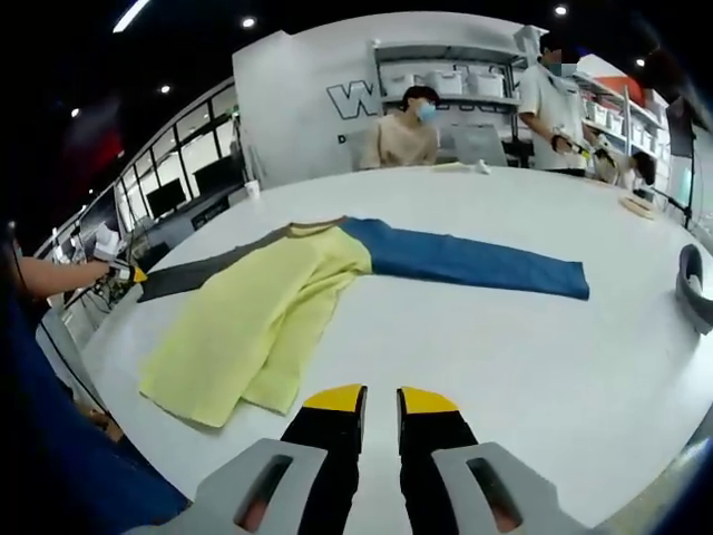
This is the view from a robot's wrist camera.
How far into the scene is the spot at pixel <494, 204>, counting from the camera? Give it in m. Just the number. 0.521
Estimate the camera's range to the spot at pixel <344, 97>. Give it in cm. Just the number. 208.2
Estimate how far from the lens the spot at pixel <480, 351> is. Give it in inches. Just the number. 7.5
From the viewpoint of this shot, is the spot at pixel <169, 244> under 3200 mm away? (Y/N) Y
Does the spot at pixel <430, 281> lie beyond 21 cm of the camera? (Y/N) Y
